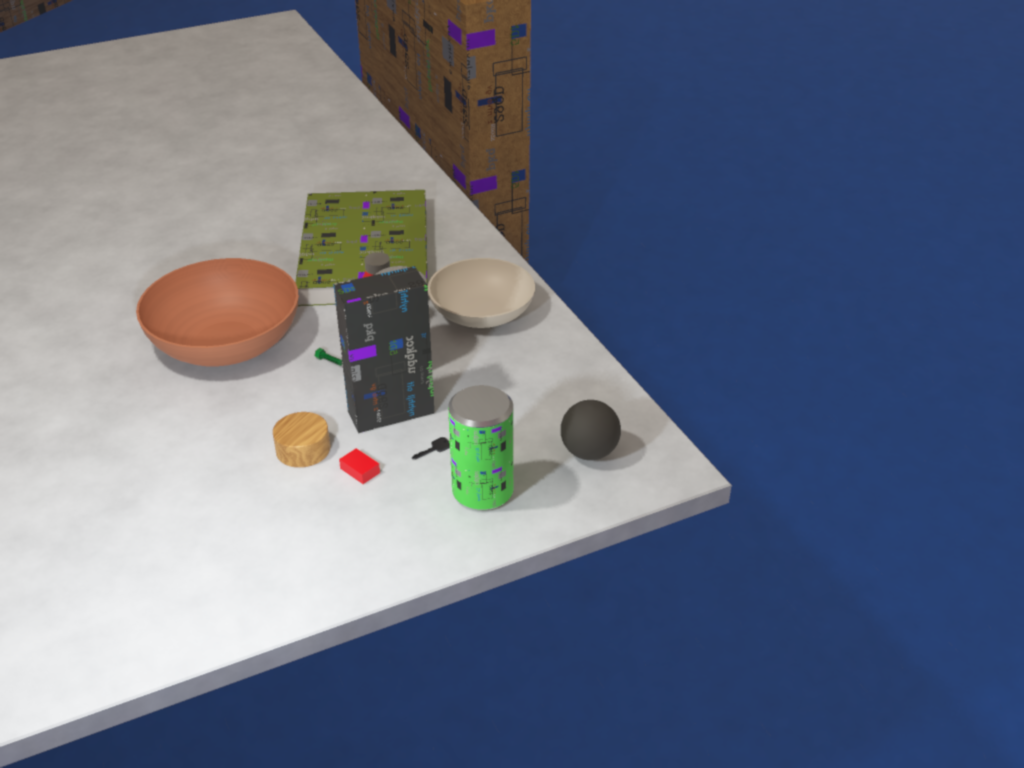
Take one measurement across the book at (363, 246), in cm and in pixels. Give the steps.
Physical span: about 17.0 cm
Edges: (300, 249), (426, 245)
Span in the image = sqrt((426 - 300)^2 + (249 - 245)^2) = 126 px
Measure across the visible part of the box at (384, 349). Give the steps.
Physical span: about 9.9 cm
Edges: (341, 354), (430, 344)
Span in the image = sqrt((430 - 341)^2 + (354 - 344)^2) = 90 px
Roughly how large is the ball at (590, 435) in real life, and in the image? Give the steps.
Physical span: about 6.5 cm
Edges: (590, 400), (590, 460)
Span in the image = 460 - 400 = 60 px
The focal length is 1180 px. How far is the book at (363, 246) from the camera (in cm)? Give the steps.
Distance from the camera = focal length * physical span / span in the image = 1180 * 17.0 / 126 = 159.2 cm
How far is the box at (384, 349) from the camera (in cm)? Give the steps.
Distance from the camera = focal length * physical span / span in the image = 1180 * 9.9 / 90 = 129.8 cm
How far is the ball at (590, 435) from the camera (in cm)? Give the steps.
Distance from the camera = focal length * physical span / span in the image = 1180 * 6.5 / 60 = 127.8 cm
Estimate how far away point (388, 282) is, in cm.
125.6
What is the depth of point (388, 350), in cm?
128.3
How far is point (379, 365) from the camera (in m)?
1.290
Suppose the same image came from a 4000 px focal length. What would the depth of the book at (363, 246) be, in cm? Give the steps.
Distance from the camera = focal length * physical span / span in the image = 4000 * 17.0 / 126 = 539.7 cm
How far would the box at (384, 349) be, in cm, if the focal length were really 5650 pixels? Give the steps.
Distance from the camera = focal length * physical span / span in the image = 5650 * 9.9 / 90 = 621.5 cm
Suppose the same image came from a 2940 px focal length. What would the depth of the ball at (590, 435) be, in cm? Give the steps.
Distance from the camera = focal length * physical span / span in the image = 2940 * 6.5 / 60 = 318.5 cm
